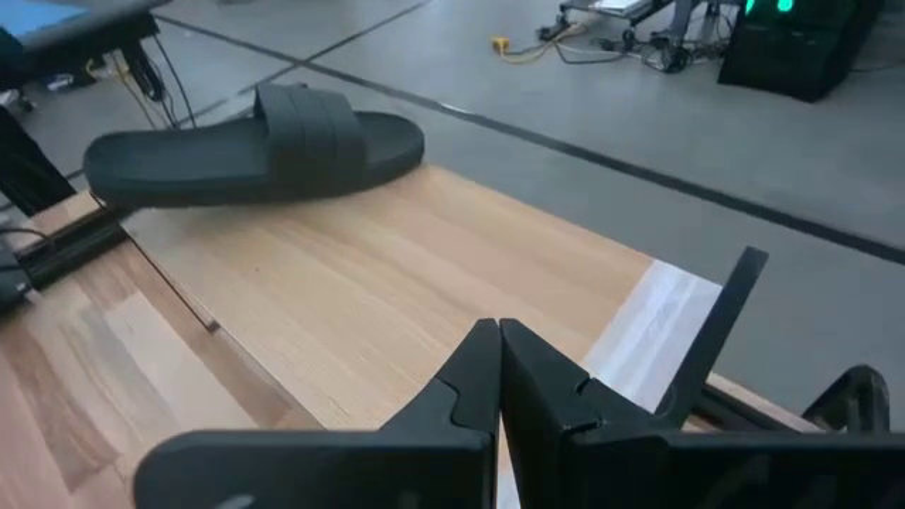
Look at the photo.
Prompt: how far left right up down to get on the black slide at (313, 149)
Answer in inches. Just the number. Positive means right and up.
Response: [-4.4, +0.5]

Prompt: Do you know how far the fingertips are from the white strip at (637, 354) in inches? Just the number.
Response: 6.0

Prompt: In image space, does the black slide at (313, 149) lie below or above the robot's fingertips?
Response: above

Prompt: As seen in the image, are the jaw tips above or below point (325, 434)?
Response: above

